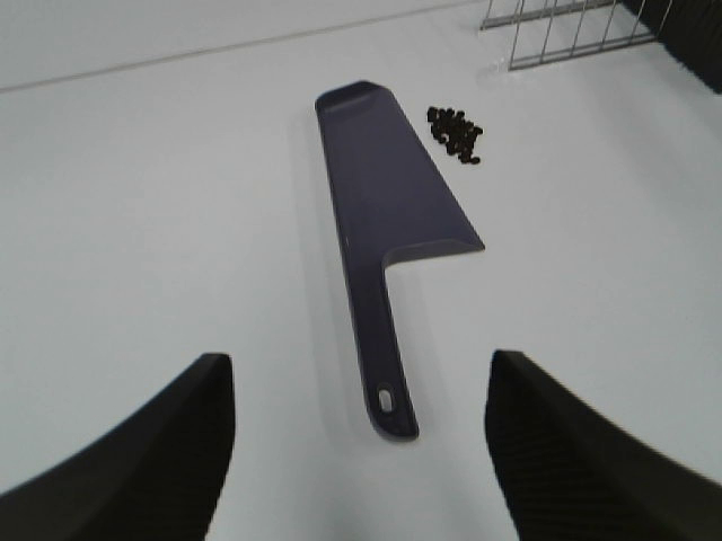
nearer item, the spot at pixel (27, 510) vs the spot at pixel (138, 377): the spot at pixel (27, 510)
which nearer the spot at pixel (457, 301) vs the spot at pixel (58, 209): the spot at pixel (457, 301)
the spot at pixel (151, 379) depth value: 40 cm
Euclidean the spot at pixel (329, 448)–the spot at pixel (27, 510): 32 cm
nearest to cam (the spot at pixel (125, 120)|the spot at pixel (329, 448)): the spot at pixel (329, 448)
